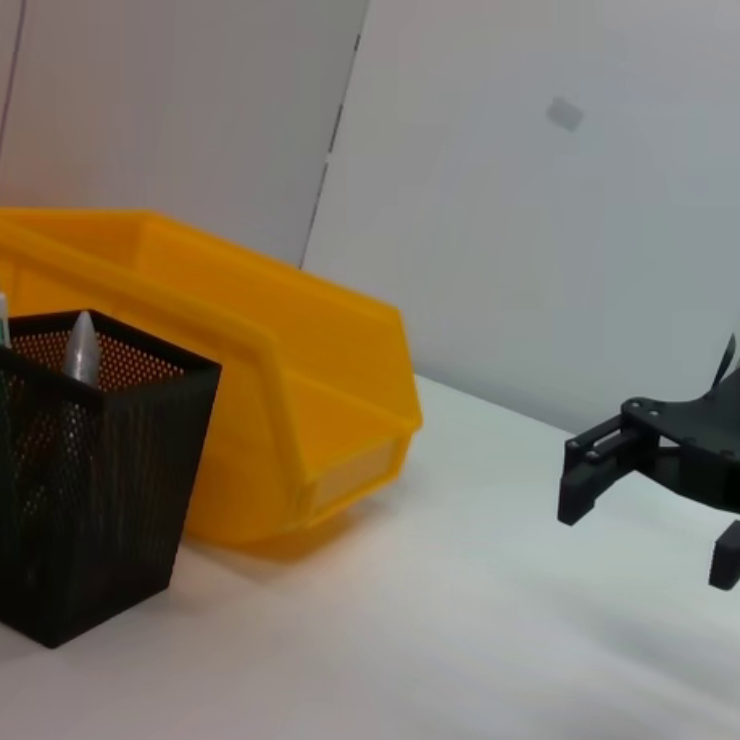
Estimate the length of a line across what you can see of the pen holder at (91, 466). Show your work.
Actual size ≈ 13.1 cm
Opposite edges: (103, 315), (103, 621)
Size in the image = 621 − 315 = 306 px
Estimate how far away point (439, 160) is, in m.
0.903
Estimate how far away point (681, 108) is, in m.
0.856
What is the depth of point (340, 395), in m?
0.592
